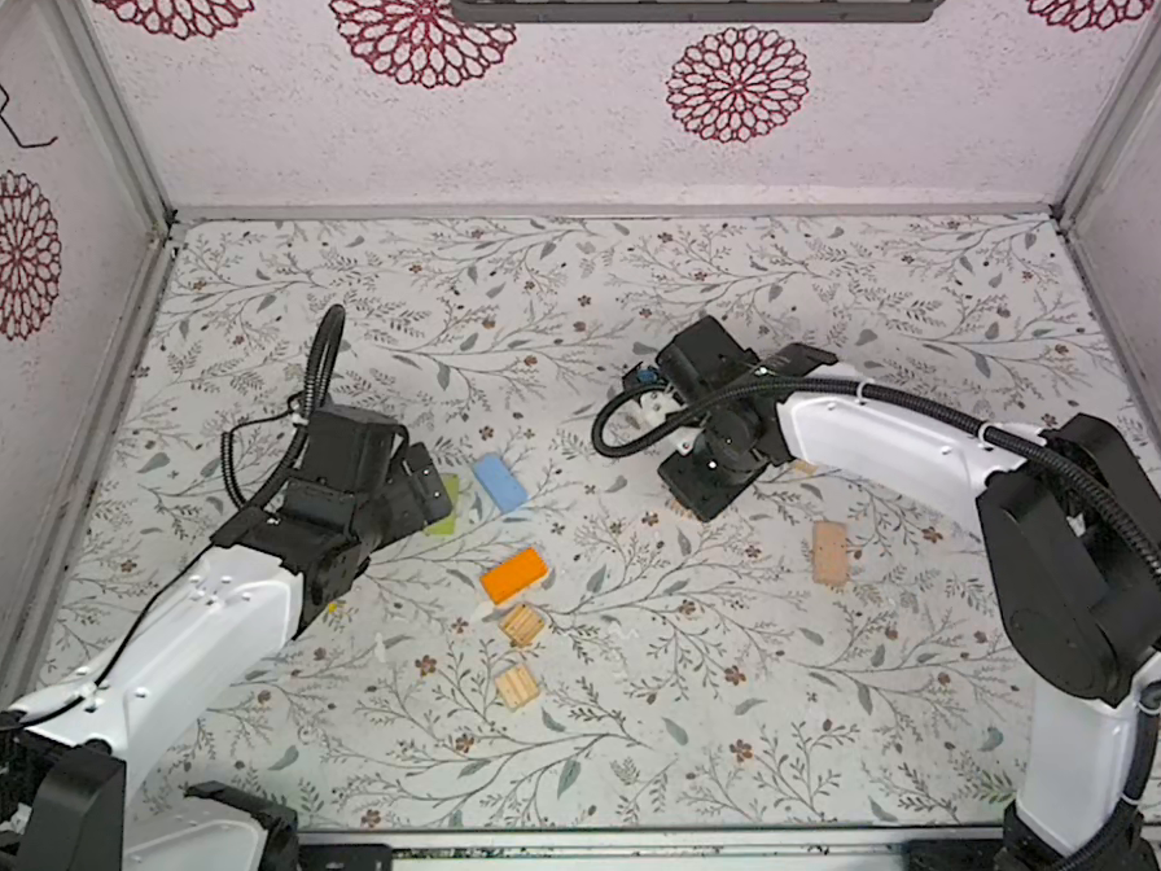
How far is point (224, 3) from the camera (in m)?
1.05
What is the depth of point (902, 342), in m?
1.12
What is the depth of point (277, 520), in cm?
64.9
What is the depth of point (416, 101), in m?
1.16
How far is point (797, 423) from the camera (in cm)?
66.4
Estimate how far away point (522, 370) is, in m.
1.08
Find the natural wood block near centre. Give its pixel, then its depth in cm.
(522, 625), 88.4 cm
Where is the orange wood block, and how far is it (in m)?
(503, 581), 0.922 m
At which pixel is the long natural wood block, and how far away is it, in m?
(829, 537), 0.948 m
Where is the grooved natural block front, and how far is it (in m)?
(517, 686), 0.851 m
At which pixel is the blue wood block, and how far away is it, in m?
(504, 486), 0.983 m
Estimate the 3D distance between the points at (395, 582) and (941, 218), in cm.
81.4
